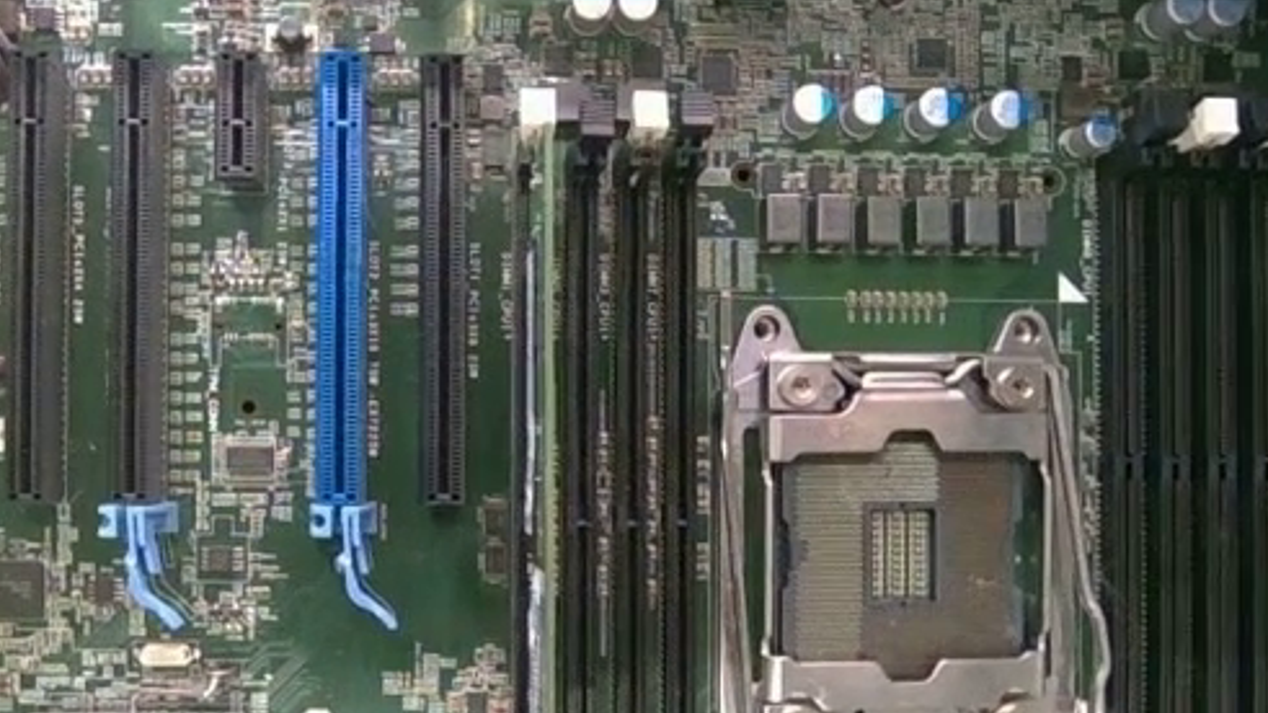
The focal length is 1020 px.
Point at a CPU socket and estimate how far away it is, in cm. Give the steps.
Position in the image: (899, 541)
Endpoints: (716, 555), (1085, 555)
Apparent span = 1085 - 716 = 369 px
Actual span ≈ 7.9 cm
Distance from the camera = focal length · actual span / apparent span = 1020 · 7.9 / 369 = 21.8 cm
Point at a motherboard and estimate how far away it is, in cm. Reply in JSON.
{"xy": [574, 326], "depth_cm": 21.1}
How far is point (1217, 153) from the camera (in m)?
0.206
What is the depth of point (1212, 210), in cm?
21.5
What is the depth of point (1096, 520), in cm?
21.7
